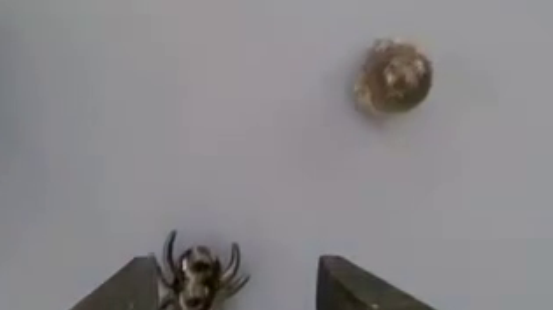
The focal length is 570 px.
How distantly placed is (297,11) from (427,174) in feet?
0.199

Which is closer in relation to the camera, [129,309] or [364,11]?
[129,309]

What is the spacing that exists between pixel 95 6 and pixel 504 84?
0.122 meters

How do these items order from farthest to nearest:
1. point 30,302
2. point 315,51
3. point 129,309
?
point 315,51 → point 30,302 → point 129,309

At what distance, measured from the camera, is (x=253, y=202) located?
6.52 inches

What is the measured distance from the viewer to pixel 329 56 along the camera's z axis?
0.175 m

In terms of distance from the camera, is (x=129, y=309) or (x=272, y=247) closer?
(x=129, y=309)

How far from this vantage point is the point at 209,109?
0.168m

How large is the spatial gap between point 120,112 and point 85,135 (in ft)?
0.040

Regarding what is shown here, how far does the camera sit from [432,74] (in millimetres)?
162

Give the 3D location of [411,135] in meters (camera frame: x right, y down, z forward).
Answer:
(0.038, -0.005, 0.174)

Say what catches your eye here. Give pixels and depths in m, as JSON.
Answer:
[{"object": "round pale trinket", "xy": [394, 77], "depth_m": 0.165}, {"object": "small dark-and-white spider trinket", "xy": [197, 286], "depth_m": 0.159}]

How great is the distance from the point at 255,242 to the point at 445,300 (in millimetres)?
55

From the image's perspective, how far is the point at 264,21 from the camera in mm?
174

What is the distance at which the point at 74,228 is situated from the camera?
158mm

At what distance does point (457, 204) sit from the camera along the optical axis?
17.3cm

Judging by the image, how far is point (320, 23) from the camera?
17.6cm

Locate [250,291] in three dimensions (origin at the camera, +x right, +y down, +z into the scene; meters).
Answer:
(-0.008, 0.039, 0.162)
